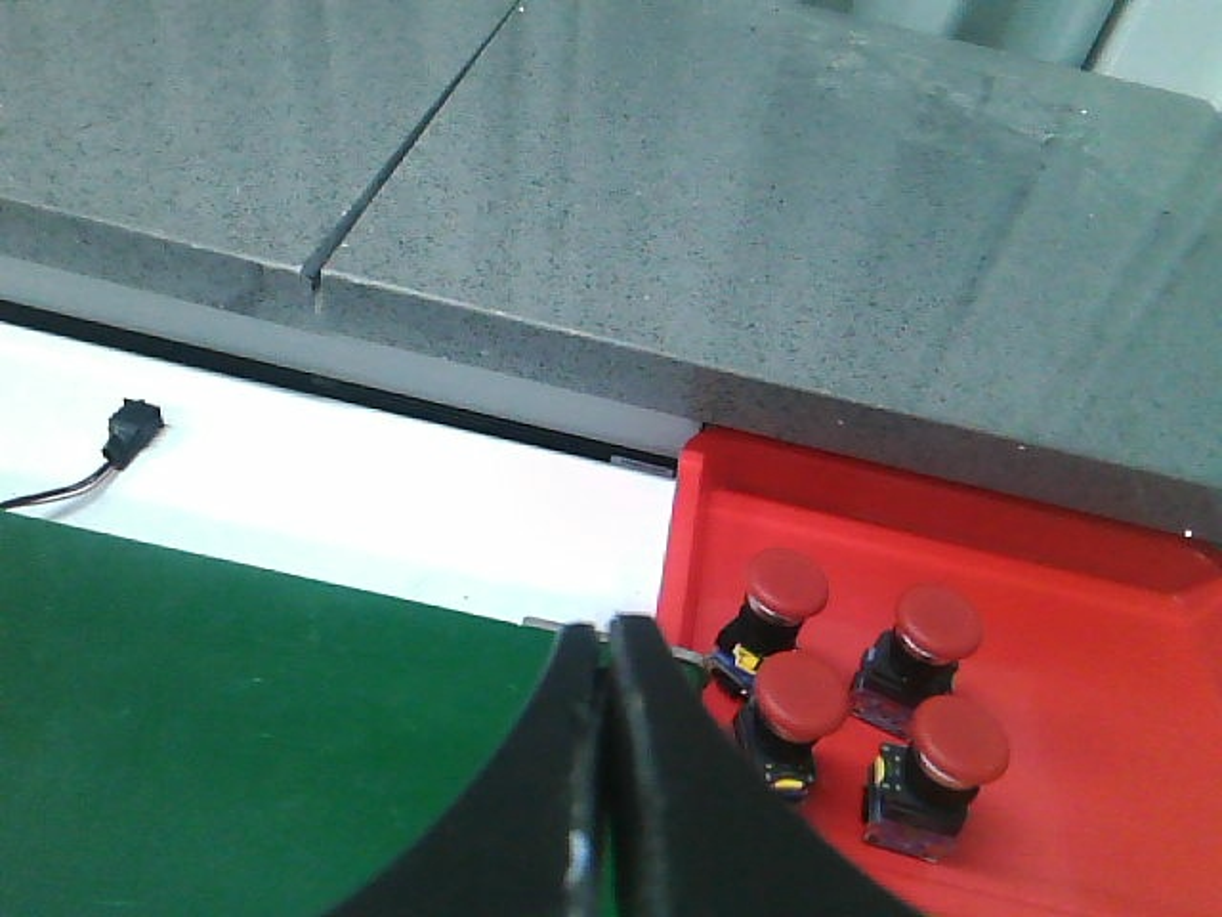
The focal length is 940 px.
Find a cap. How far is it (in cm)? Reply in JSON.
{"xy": [961, 744], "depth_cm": 37.0}
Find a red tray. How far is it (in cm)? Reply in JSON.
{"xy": [1096, 667], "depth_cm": 50.9}
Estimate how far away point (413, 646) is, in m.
0.370
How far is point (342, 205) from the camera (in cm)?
54.6
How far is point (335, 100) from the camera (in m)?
0.638
